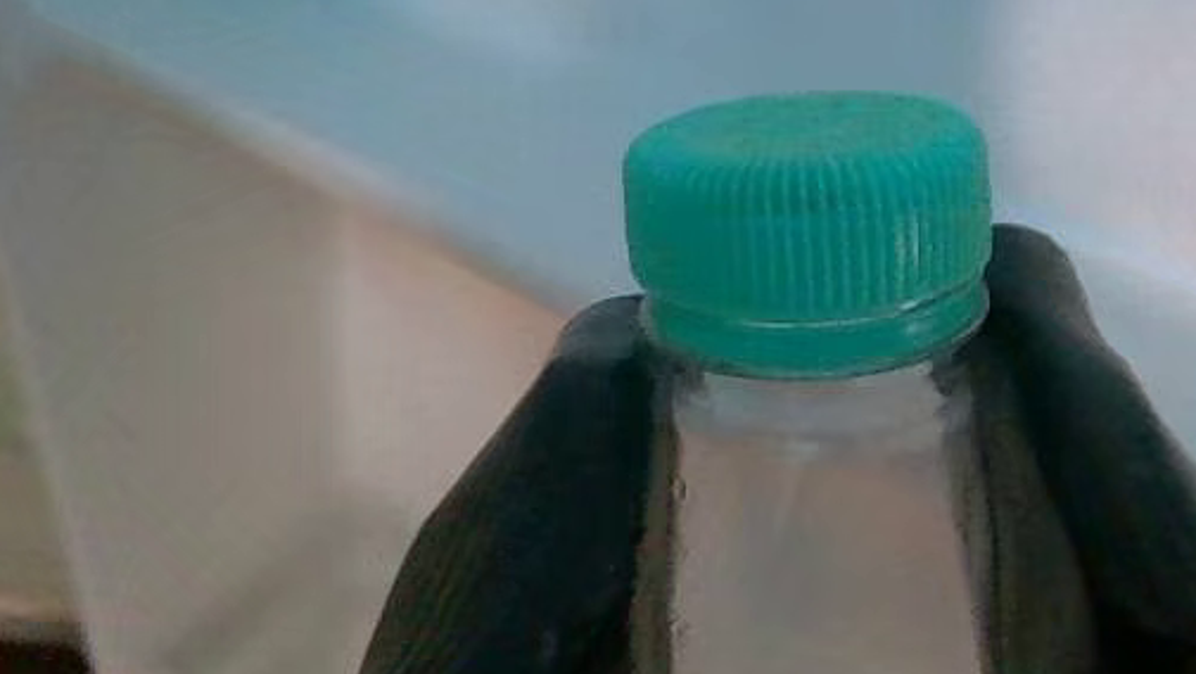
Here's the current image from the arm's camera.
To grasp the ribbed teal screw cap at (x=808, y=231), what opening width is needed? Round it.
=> 3 centimeters
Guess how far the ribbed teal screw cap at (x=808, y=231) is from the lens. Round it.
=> 7 centimeters
